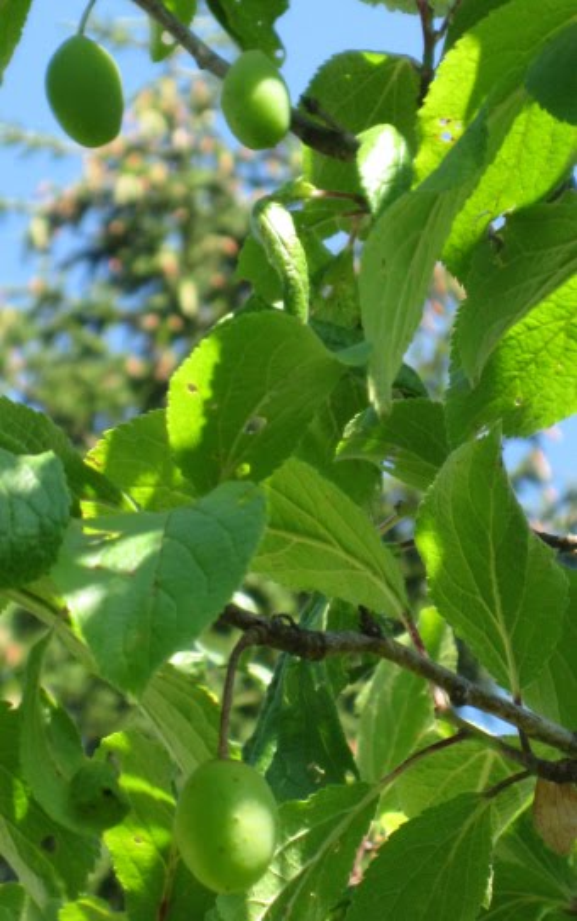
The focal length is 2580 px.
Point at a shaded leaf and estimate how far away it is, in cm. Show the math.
Position in the image: (491, 567)
Endpoints: (453, 452), (528, 682)
Span in pixels = sqrt((528 - 453)**2 + (682 - 452)**2) = 242 px
Real span ~ 5.5 cm
Depth = focal length * real span / span in pixels = 2580 * 5.5 / 242 = 58.6 cm
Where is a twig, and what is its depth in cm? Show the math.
Position in the image: (229, 687)
Endpoints: (219, 757), (253, 626)
Span in pixels = sqrt((253 - 219)**2 + (757 - 626)**2) = 135 px
Real span ~ 2.7 cm
Depth = focal length * real span / span in pixels = 2580 * 2.7 / 135 = 51.6 cm
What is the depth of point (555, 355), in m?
0.606
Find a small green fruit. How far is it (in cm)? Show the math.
Position in the image: (226, 825)
Endpoints: (223, 760), (229, 891)
Span in pixels = sqrt((229 - 223)**2 + (891 - 760)**2) = 131 px
Real span ~ 2.4 cm
Depth = focal length * real span / span in pixels = 2580 * 2.4 / 131 = 47.3 cm
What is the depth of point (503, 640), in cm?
59.4
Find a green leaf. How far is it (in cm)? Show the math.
Position in the image: (411, 260)
Endpoints: (374, 399), (479, 121)
Span in pixels = sqrt((479 - 374)**2 + (399 - 121)**2) = 297 px
Real span ~ 6.0 cm
Depth = focal length * real span / span in pixels = 2580 * 6.0 / 297 = 52.1 cm
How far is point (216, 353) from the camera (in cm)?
50.1
